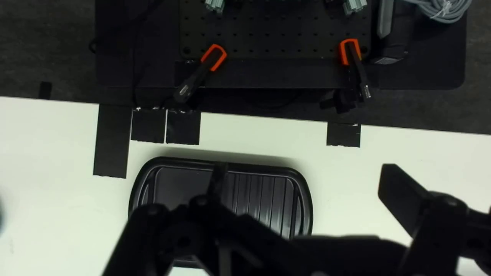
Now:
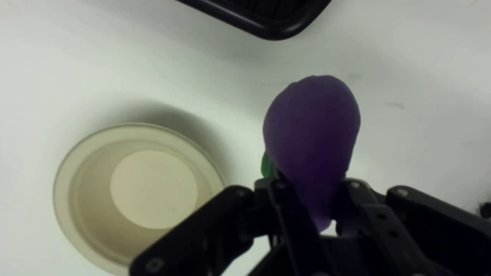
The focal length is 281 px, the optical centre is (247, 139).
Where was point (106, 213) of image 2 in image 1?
out of view
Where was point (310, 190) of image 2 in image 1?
out of view
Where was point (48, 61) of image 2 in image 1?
out of view
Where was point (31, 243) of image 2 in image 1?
out of view
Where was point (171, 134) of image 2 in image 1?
out of view
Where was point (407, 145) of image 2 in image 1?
out of view
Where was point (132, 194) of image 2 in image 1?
out of view
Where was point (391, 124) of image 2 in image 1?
out of view
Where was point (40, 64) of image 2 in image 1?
out of view
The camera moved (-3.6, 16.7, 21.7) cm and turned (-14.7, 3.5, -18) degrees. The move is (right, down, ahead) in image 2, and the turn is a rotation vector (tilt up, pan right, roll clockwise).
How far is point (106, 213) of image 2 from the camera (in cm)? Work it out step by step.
In image 1: out of view, so can't triangulate
Estimated depth: about 28.8 cm
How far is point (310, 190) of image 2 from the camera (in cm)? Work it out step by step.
In image 1: out of view, so can't triangulate
Estimated depth: about 13.3 cm
